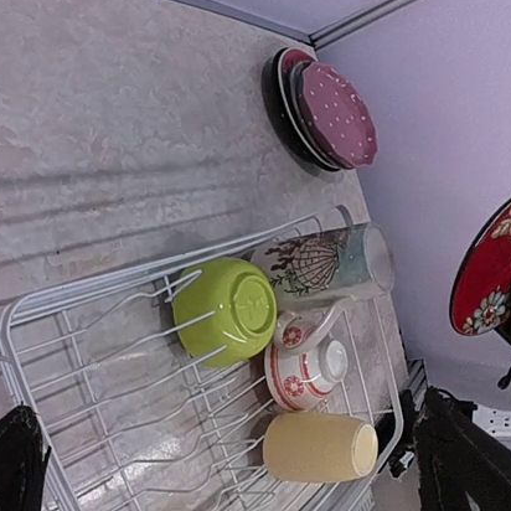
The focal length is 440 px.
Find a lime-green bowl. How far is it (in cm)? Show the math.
Pixel: (233, 288)
Edges: (208, 262), (242, 359)
Apparent size = √((242 − 208)² + (359 − 262)²) = 103 px
Actual size ≈ 9.3 cm
Distance from the camera = focal length × actual size / apparent size = 440 × 9.3 / 103 = 39.7 cm
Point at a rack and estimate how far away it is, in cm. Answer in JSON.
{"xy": [150, 429], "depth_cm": 36.4}
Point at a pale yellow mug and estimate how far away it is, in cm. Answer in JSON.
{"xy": [310, 448], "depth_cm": 38.2}
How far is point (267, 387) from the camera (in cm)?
48.3
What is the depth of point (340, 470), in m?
0.37
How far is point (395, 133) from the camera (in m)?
0.84
